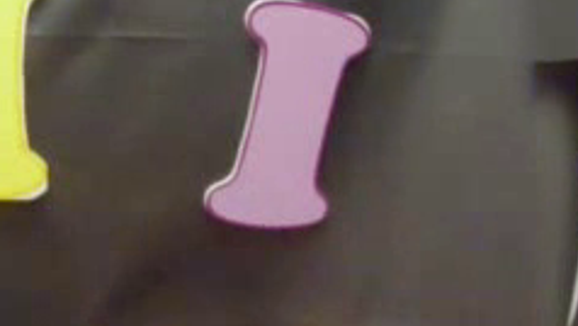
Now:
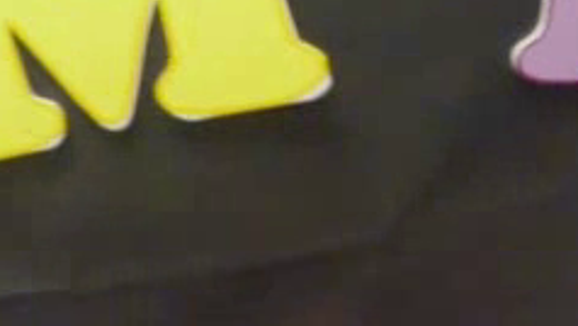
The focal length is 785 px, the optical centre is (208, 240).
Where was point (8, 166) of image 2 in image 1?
out of view
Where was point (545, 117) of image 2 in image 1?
[237, 251]
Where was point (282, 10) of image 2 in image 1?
[21, 125]
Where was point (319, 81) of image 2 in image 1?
[37, 187]
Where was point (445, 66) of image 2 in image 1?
[152, 193]
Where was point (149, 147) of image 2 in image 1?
out of view
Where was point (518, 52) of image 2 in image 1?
[210, 193]
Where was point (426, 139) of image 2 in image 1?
[115, 250]
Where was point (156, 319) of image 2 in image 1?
out of view
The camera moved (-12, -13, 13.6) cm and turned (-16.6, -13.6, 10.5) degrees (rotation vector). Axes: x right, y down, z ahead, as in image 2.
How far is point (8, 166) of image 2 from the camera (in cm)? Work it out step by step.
In image 1: out of view, so can't triangulate
Depth ≈ 74.3 cm
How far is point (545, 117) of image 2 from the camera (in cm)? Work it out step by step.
In image 1: (237, 251)
Lens distortion: too large to triangulate
Depth ≈ 68.1 cm
